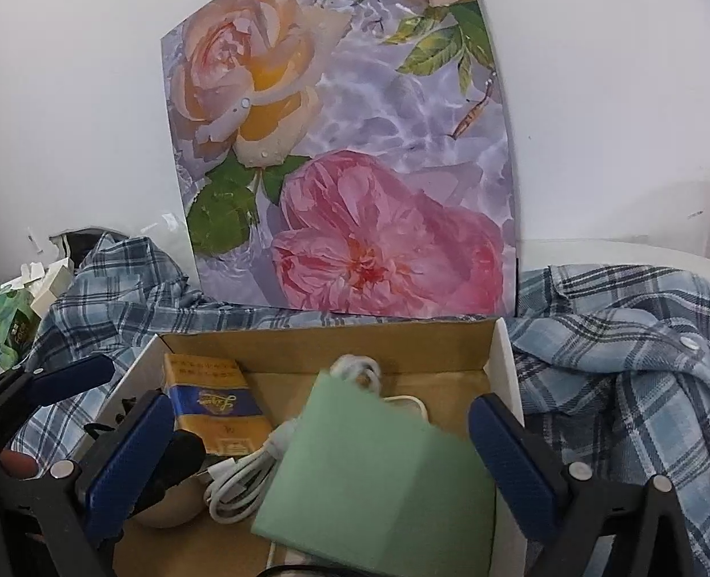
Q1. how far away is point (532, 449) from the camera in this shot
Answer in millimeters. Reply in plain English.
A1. Point (532, 449) has a depth from the camera of 79 millimeters.

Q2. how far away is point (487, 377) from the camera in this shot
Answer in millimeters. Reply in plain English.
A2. Point (487, 377) has a depth from the camera of 183 millimeters.

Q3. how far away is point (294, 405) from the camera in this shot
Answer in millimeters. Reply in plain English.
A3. Point (294, 405) has a depth from the camera of 205 millimeters.

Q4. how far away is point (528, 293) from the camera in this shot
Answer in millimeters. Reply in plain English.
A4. Point (528, 293) has a depth from the camera of 220 millimeters.

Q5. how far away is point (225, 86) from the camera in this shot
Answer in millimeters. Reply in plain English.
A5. Point (225, 86) has a depth from the camera of 247 millimeters.

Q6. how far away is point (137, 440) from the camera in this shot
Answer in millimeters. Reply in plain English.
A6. Point (137, 440) has a depth from the camera of 73 millimeters.

